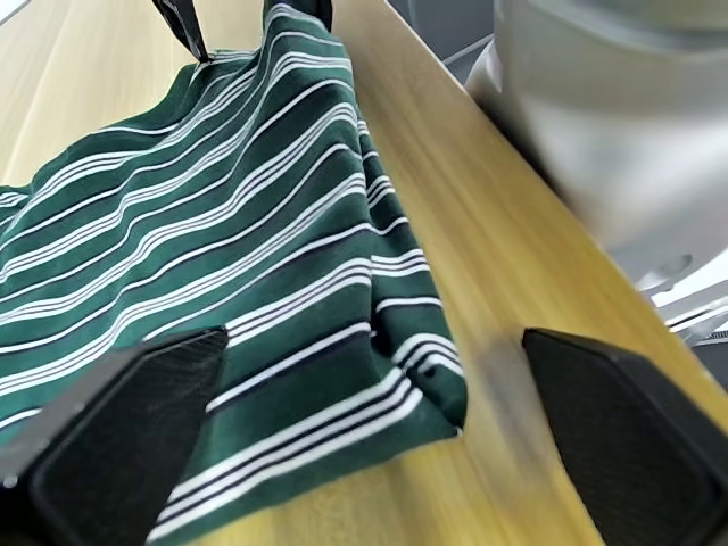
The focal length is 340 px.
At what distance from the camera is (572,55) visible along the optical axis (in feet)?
0.291

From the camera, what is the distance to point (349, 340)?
9.3cm

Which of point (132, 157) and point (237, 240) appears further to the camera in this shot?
point (132, 157)

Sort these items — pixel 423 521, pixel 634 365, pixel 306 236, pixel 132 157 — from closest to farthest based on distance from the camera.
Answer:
pixel 634 365
pixel 423 521
pixel 306 236
pixel 132 157

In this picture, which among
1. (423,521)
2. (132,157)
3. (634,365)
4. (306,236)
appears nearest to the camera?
(634,365)

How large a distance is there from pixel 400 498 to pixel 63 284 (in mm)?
178

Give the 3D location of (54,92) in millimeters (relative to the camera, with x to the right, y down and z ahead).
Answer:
(-279, -182, 300)

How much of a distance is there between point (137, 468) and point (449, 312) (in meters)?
0.082

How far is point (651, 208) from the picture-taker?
0.107 metres

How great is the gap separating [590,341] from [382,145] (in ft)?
0.356

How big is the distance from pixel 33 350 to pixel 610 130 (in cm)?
23.1

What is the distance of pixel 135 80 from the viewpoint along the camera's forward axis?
0.262m

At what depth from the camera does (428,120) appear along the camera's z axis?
5.60 inches

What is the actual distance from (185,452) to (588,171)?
13.4cm

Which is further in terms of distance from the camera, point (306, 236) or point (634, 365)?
point (306, 236)

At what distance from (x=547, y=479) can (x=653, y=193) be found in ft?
0.289

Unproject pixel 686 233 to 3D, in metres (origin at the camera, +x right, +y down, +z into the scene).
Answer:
(0.107, -0.022, 0.116)

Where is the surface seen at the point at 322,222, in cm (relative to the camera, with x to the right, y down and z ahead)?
(-1.6, -2.6, 11.8)

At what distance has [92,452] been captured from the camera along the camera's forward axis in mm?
53

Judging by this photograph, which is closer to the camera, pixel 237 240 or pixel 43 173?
pixel 237 240

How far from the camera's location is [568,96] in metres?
0.098

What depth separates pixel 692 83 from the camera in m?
0.078

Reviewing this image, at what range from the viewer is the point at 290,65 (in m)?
0.144
